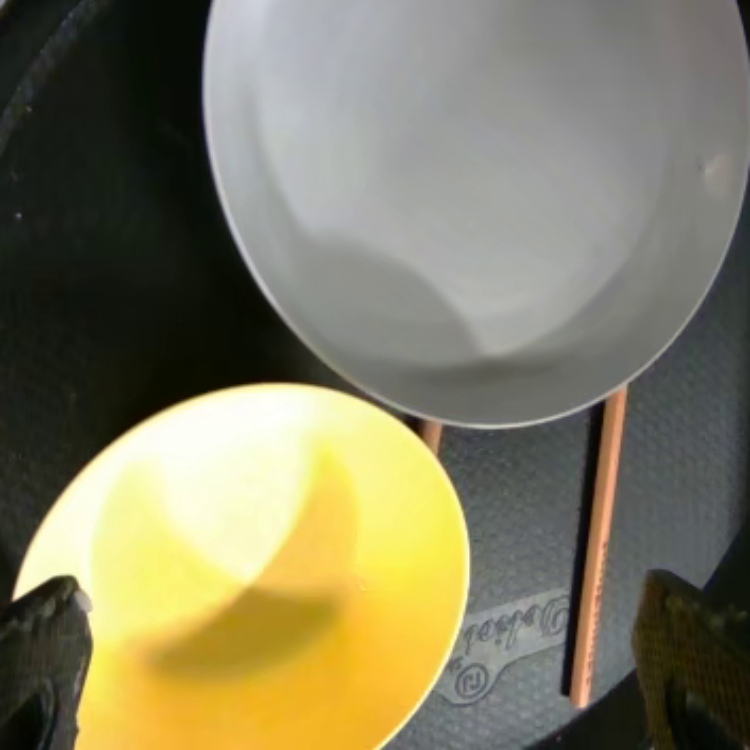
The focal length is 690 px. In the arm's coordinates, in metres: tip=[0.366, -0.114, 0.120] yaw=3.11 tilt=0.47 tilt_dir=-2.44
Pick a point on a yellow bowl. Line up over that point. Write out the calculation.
Yellow bowl: pixel (253, 530)
Spot straight below the gripper: (227, 434)
Offset right in the picture ≈ 0.010 m
Offset up in the picture ≈ -0.035 m
Picture right, in the arm's axes = (cos(yaw), sin(yaw)) = (cos(3.11), sin(3.11)) = (-1.000, 0.032)
Picture up, in the arm's axes = (-sin(yaw), cos(yaw)) = (-0.032, -1.000)
Move = offset right × picture right + offset up × picture up = 0.010 × (-1.000, 0.032) + (-0.035) × (-0.032, -1.000) = (-0.009, 0.035) m
Target = tip + move = (0.366, -0.114) + (-0.009, 0.035) = (0.357, -0.079) m
Distance to move = √((-0.009)² + 0.035²) = 0.036 m
Lined up before moving (within 0.02 m)? 0.036 ≥ 0.02, so no
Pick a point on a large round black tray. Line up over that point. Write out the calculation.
Large round black tray: pixel (60, 307)
Spot straight below the gripper: (227, 434)
Offset right in the picture ≈ -0.043 m
Offset up in the picture ≈ 0.036 m
Picture right, in the arm's axes = (cos(yaw), sin(yaw)) = (cos(3.11), sin(3.11)) = (-1.000, 0.032)
Picture up, in the arm's axes = (-sin(yaw), cos(yaw)) = (-0.032, -1.000)
Move = offset right × picture right + offset up × picture up = -0.043 × (-1.000, 0.032) + 0.036 × (-0.032, -1.000) = (0.042, -0.037) m
Target = tip + move = (0.366, -0.114) + (0.042, -0.037) = (0.408, -0.151) m
Distance to move = √(0.042² + (-0.037)²) = 0.056 m
Lined up before moving (within 0.02 m)? 0.056 ≥ 0.02, so no
